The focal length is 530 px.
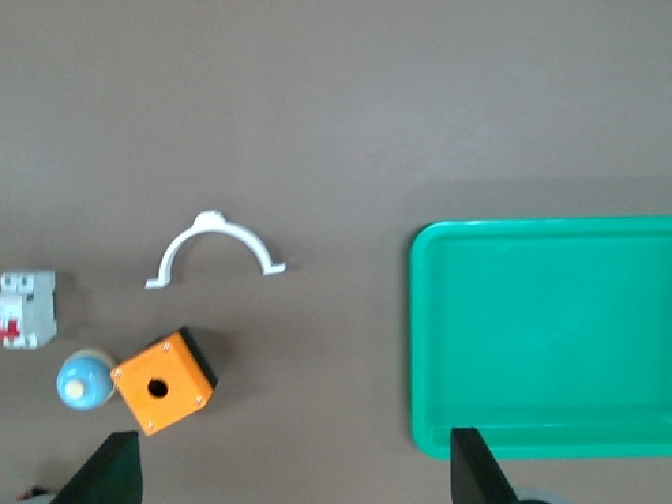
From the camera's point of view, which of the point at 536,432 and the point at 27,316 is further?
the point at 536,432

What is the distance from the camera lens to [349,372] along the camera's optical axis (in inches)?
23.46

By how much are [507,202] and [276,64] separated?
28.8 centimetres

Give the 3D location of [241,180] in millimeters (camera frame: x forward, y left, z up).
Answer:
(570, 102, 78)

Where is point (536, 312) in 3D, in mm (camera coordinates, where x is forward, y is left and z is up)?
(584, -221, -67)

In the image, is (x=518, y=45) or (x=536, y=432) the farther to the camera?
(x=536, y=432)

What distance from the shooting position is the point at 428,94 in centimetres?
55.8

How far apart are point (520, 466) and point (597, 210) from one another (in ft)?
0.99

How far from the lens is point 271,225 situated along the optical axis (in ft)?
1.89

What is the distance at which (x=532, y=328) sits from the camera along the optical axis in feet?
1.92

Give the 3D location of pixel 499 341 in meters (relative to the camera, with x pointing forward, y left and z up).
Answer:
(0.589, -0.182, -0.099)

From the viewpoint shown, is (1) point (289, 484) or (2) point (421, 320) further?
(1) point (289, 484)

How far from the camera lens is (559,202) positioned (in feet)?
1.87

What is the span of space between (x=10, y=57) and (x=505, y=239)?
1.864 feet

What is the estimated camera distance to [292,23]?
550 millimetres

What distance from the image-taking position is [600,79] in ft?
1.82

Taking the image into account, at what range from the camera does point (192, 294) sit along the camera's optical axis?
587mm

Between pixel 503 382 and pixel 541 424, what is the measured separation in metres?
0.07

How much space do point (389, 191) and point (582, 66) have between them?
0.24 m

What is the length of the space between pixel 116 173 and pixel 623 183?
0.55 metres

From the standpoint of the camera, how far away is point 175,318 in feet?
1.94
